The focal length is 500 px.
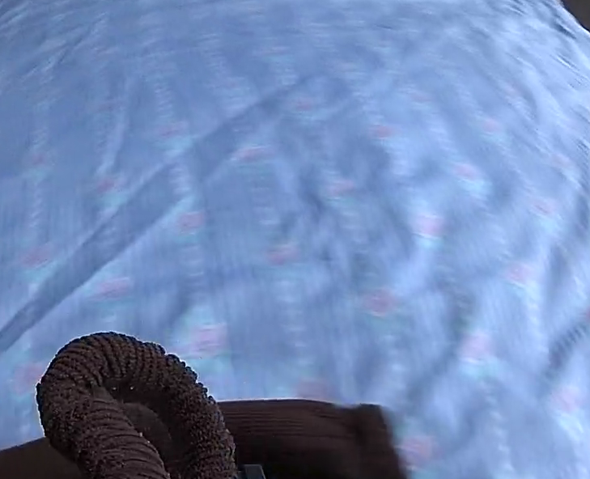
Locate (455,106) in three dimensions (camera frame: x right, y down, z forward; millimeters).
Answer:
(159, -133, 461)

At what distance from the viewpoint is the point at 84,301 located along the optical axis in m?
0.29

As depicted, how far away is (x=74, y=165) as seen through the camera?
0.36 m

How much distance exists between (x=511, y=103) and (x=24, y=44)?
0.53 meters

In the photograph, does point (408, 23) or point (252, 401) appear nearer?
point (252, 401)

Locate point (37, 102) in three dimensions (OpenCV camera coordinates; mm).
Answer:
(-230, -139, 413)

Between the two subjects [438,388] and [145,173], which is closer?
[438,388]

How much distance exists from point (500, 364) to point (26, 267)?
329mm

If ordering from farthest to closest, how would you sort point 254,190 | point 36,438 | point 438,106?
point 438,106 > point 254,190 > point 36,438

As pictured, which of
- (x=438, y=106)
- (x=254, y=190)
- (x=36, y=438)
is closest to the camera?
(x=36, y=438)

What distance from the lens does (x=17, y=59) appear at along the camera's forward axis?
46.4 centimetres

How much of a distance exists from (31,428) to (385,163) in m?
0.32

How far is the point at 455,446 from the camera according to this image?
0.27m

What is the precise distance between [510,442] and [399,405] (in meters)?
0.09

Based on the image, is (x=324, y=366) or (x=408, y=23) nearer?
(x=324, y=366)

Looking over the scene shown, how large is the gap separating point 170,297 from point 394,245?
16.0 cm

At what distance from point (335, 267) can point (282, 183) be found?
7.8 cm

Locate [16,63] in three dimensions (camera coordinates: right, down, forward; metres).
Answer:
(-0.283, -0.207, 0.459)

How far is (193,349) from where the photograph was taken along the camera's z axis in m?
0.28

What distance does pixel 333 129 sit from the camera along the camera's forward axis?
1.354 ft

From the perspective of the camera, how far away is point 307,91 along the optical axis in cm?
43.9

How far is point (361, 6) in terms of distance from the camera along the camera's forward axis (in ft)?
1.85

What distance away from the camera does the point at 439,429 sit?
10.80 inches
